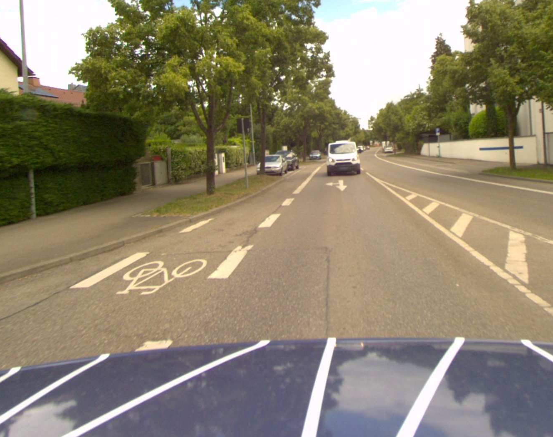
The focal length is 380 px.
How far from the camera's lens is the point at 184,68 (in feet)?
38.5

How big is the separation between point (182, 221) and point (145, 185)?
8687mm

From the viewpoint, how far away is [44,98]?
32.5 meters

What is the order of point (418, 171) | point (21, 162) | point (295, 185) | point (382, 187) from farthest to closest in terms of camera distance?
point (418, 171) > point (295, 185) > point (382, 187) > point (21, 162)

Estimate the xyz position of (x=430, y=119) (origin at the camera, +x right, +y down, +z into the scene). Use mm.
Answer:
(20357, -12696, 45871)

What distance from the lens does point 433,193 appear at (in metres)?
12.1

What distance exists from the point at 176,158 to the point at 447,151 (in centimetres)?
2697

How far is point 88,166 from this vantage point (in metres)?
12.1

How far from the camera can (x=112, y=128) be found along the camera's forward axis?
13.1 m

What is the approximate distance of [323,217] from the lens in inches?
364

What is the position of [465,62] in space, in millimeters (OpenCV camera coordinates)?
(8071, -6521, 14266)

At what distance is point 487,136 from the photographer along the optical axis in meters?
27.7

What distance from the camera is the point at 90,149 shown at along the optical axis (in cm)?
1200

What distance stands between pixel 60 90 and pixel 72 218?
32273 millimetres

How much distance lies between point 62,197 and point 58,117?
2.22 metres

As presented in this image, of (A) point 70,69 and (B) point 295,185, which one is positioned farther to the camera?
(B) point 295,185

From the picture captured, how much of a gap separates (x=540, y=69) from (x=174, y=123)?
56769mm

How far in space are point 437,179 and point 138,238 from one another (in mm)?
13318

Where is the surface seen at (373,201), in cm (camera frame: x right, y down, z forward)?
(301, -51, 1127)

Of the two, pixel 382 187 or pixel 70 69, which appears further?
pixel 382 187

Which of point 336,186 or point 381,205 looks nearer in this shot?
point 381,205

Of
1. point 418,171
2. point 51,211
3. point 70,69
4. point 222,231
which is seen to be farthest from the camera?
point 418,171

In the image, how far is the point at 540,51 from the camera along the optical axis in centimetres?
1261
